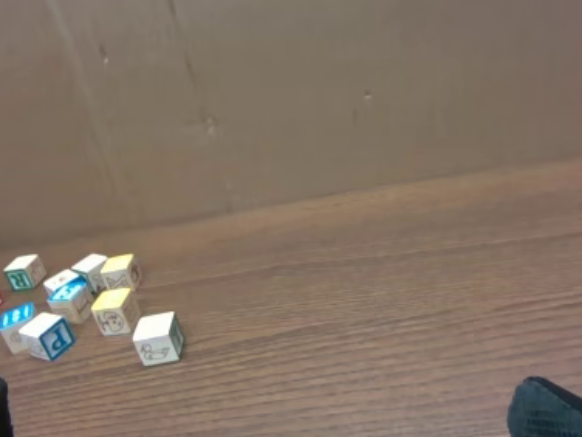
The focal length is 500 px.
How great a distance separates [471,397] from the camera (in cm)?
31.6

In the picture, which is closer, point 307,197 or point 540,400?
point 540,400

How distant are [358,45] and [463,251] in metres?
0.256

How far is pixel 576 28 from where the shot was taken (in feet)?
1.765

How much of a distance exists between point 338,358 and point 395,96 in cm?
33.3

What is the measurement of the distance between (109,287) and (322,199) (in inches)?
10.86

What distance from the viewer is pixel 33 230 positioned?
71.4 centimetres

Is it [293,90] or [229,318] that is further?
[293,90]

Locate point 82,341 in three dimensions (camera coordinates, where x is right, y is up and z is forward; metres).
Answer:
(-0.196, -0.115, 0.463)

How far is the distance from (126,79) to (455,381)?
490mm

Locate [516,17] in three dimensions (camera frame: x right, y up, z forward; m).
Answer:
(0.238, 0.213, 0.537)

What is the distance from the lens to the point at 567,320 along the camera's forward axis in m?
0.358

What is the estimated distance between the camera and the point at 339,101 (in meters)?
0.590

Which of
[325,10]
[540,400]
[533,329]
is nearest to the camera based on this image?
[540,400]

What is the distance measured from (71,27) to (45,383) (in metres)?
0.400

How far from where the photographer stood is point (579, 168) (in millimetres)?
564

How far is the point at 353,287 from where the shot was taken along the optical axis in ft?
1.475

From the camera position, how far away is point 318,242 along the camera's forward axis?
1.761 feet

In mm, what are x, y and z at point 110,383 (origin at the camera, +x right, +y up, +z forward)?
(-146, -133, 399)

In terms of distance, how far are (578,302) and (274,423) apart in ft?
0.771

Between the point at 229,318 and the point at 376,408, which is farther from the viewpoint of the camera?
the point at 229,318

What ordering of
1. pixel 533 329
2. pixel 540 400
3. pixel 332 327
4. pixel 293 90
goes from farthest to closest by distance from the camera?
pixel 293 90 → pixel 332 327 → pixel 533 329 → pixel 540 400

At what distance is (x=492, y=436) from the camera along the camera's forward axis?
0.947 feet
